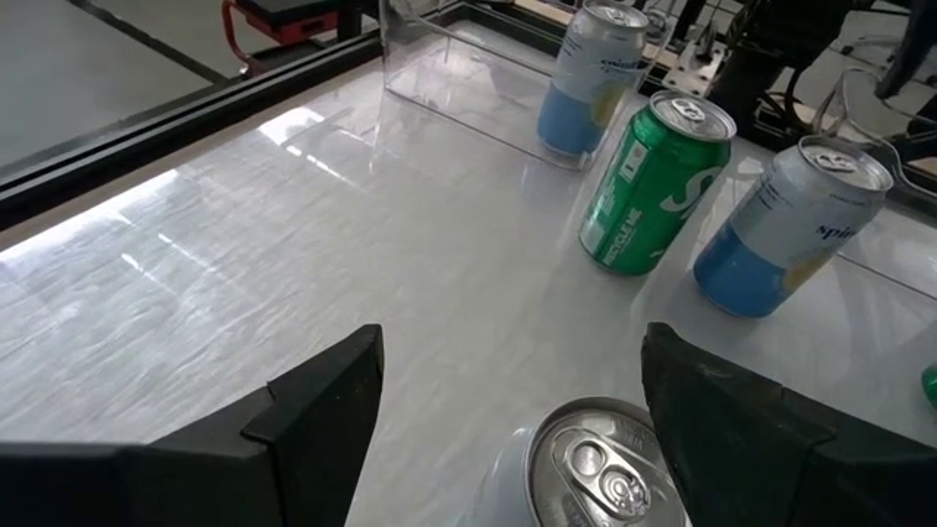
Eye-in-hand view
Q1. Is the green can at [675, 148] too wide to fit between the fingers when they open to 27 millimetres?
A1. yes

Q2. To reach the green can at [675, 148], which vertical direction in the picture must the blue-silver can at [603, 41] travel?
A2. down

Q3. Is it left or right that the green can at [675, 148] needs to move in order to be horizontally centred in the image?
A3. left

